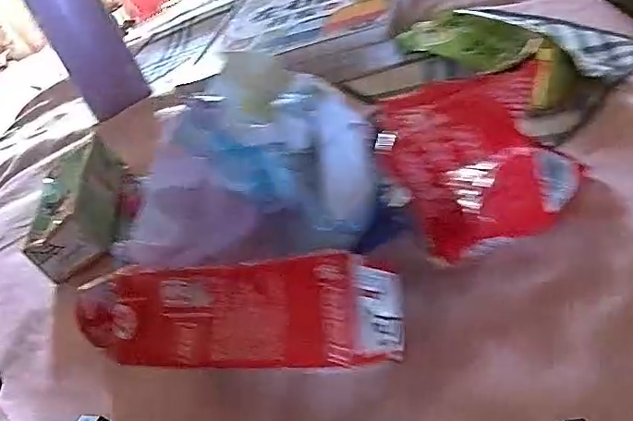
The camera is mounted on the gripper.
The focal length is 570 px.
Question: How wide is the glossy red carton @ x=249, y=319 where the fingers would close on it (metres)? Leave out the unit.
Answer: 0.029

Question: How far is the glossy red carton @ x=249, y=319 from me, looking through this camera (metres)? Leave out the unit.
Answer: 0.161

